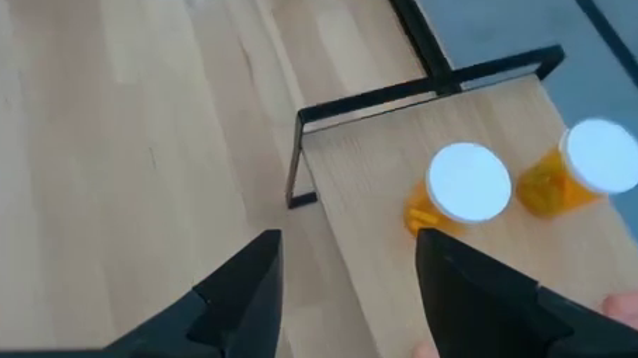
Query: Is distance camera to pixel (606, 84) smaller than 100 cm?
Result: No
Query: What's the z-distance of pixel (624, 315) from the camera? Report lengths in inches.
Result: Approximately 11.0 in
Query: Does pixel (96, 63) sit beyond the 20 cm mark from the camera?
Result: Yes
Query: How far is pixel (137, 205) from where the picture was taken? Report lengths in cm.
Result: Approximately 43.3 cm
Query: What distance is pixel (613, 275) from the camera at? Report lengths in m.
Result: Approximately 0.300 m
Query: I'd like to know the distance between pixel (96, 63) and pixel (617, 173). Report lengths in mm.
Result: Approximately 490 mm
